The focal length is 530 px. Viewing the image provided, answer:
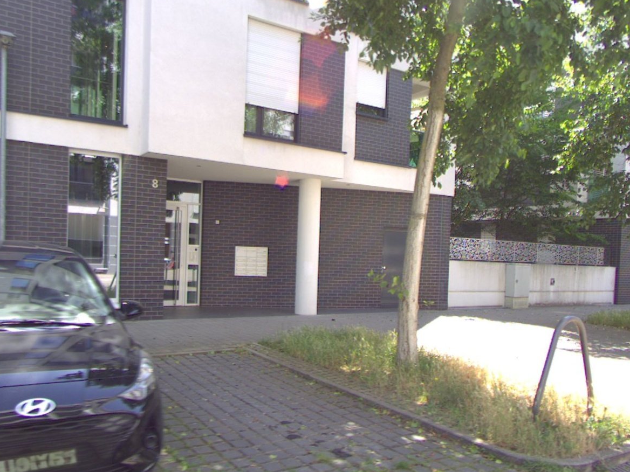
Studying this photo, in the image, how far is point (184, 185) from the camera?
13804 mm

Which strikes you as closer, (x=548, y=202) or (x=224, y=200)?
(x=224, y=200)

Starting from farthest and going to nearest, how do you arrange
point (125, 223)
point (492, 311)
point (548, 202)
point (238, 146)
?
point (548, 202)
point (492, 311)
point (238, 146)
point (125, 223)

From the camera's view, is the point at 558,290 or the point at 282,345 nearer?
the point at 282,345

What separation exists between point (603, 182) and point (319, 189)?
22.1ft

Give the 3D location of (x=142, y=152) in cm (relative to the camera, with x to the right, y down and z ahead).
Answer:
(-323, -151, 973)

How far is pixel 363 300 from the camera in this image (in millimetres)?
14202

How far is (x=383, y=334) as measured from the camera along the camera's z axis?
842 centimetres

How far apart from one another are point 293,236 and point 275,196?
1.46 metres

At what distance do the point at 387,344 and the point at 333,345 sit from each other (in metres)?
0.78

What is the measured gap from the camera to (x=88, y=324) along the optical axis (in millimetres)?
3368

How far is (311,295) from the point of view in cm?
1239

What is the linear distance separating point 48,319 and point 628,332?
39.3 feet

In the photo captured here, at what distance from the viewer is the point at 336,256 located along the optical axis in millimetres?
13995

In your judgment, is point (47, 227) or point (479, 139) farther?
point (47, 227)

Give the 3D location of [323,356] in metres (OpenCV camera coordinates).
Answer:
(0.10, 1.53, 7.00)

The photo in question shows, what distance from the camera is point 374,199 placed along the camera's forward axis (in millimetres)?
14250

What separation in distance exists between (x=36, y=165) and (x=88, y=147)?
99 centimetres

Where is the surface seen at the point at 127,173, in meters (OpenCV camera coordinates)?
(-3.52, -1.13, 9.68)

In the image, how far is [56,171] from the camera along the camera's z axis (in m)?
8.94

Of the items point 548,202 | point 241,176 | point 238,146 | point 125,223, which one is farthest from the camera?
point 548,202

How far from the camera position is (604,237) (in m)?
20.8

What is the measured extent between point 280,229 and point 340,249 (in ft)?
5.54
